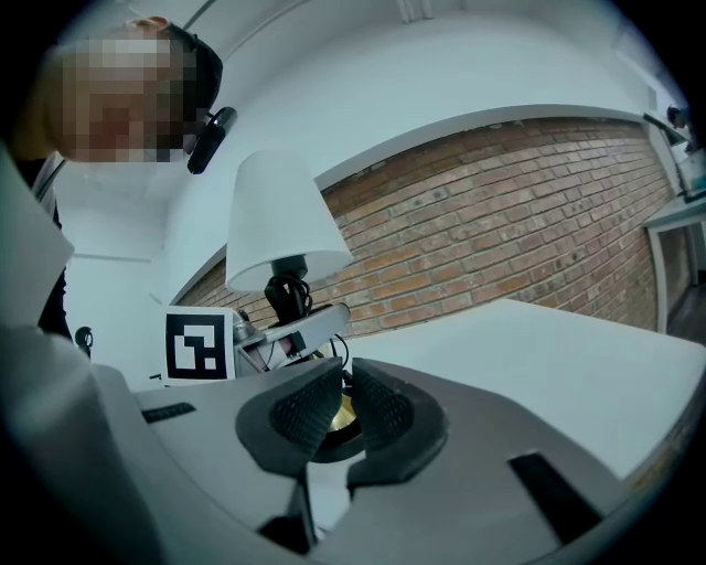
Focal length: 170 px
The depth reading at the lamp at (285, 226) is fifteen centimetres.
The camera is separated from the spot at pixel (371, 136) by fifty-three centimetres.
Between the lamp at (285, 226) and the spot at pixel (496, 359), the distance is sixty-one centimetres.
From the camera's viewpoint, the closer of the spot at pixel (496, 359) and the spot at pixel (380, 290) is the spot at pixel (496, 359).
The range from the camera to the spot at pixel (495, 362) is thirty-seven centimetres.
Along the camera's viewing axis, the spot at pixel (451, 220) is fifty-six centimetres out.
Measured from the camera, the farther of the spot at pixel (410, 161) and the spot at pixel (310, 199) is the spot at pixel (410, 161).
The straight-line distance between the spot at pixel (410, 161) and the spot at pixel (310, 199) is sixty-seven centimetres.
